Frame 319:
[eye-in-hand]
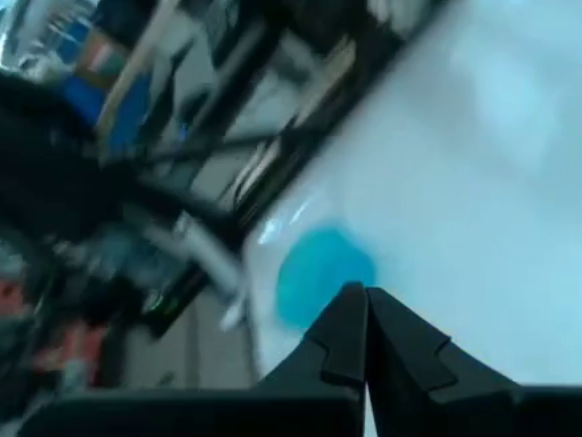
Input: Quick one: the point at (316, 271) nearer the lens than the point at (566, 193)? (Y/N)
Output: N
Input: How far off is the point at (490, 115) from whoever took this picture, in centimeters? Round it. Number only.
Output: 42
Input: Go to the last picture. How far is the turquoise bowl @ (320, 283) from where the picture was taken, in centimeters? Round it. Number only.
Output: 51
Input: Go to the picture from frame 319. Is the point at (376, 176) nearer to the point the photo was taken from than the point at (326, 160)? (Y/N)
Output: Y
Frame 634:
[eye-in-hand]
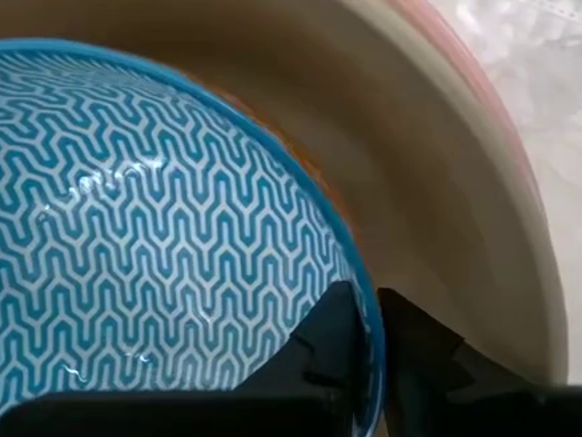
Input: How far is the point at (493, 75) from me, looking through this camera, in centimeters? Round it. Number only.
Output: 16
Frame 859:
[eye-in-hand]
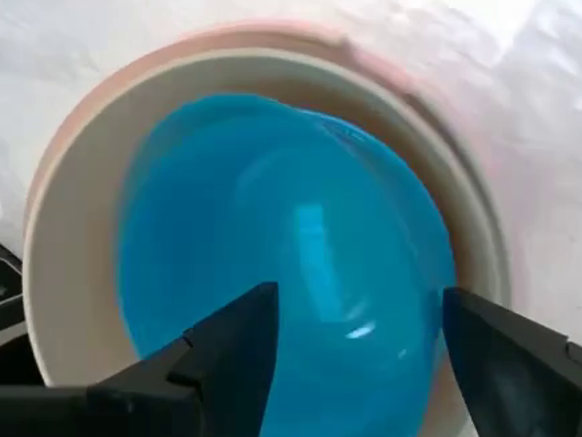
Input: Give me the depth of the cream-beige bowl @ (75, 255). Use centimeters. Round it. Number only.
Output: 18
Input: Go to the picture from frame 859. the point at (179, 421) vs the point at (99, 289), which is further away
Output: point at (99, 289)
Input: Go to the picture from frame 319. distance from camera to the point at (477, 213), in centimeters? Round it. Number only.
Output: 38
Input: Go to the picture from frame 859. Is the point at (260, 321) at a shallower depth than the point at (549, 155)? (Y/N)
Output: Y
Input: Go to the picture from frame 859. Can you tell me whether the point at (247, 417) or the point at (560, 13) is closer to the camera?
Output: point at (247, 417)
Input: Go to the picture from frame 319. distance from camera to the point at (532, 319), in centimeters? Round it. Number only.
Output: 30
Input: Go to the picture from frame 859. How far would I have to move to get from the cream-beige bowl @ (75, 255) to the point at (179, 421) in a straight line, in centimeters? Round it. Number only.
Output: 14
